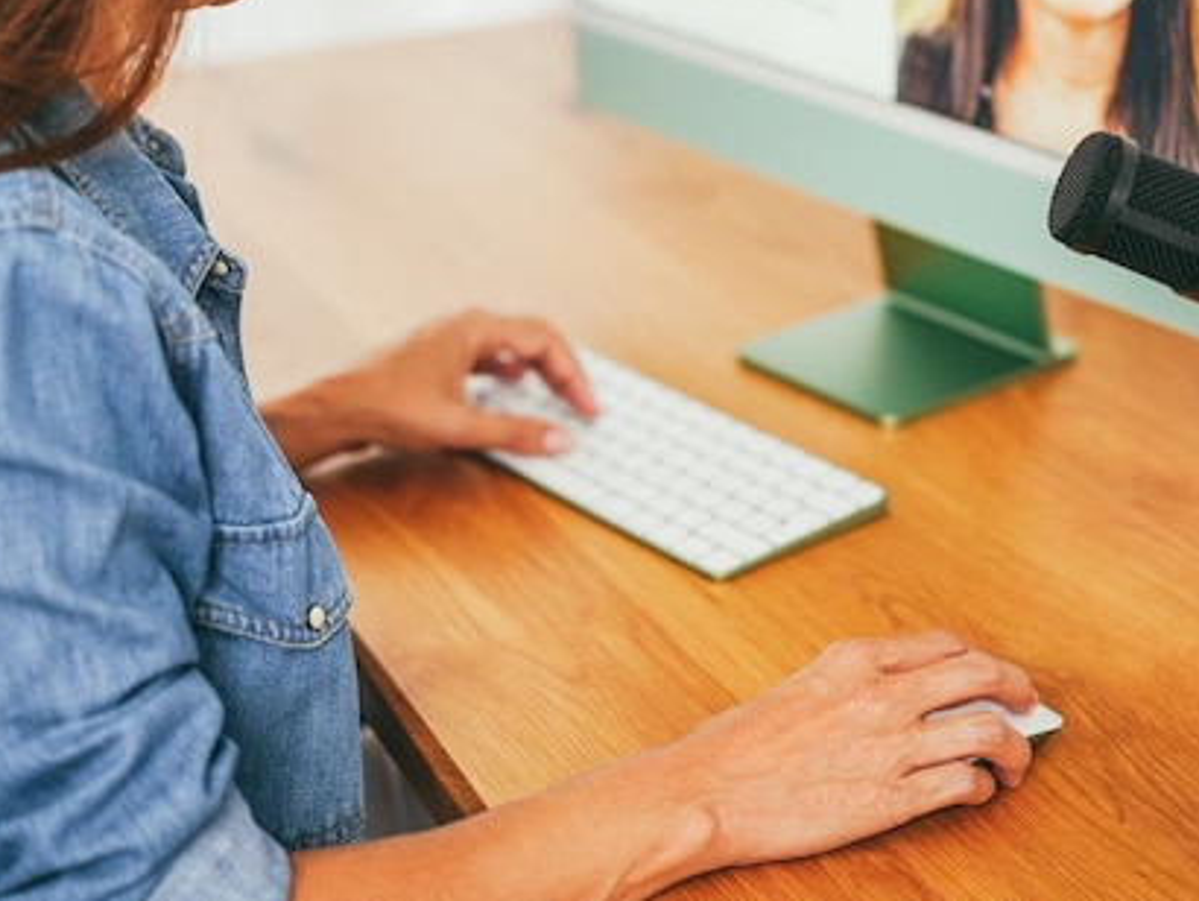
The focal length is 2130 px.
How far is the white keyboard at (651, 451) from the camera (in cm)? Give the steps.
Edge pixels: (470, 379), (814, 540)
Actual size ≈ 20.9 cm
Size in pixels = √((814 − 470)² + (540 − 379)²) = 380 px
Distance = focal length × actual size ÷ size in pixels = 2130 × 20.9 ÷ 380 = 117.2 cm
